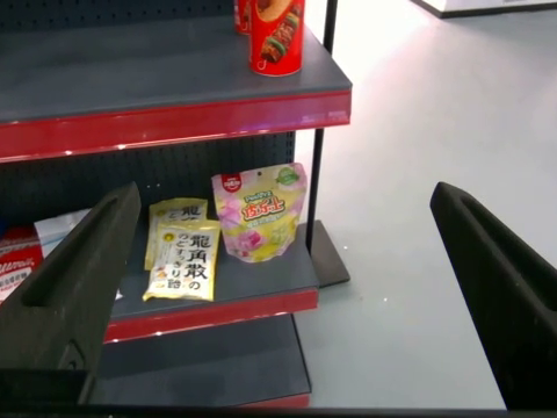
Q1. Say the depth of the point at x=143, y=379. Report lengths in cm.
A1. 102.2 cm.

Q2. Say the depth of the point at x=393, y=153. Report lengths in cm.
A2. 204.5 cm.

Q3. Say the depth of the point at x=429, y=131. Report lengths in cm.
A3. 219.4 cm.

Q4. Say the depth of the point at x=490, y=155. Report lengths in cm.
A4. 208.1 cm.

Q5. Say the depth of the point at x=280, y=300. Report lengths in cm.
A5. 75.9 cm.

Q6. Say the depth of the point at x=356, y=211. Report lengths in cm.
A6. 174.9 cm.

